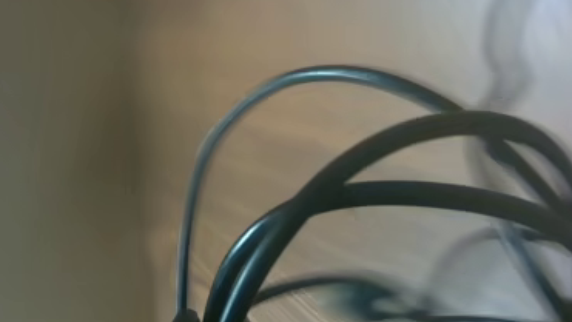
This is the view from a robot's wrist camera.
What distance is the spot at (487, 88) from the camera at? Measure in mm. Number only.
213
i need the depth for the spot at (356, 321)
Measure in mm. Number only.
321
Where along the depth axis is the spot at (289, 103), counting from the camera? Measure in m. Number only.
0.333
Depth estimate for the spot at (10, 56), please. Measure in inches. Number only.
24.7
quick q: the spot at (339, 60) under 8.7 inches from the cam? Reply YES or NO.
NO
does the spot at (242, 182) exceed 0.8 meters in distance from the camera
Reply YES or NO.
NO
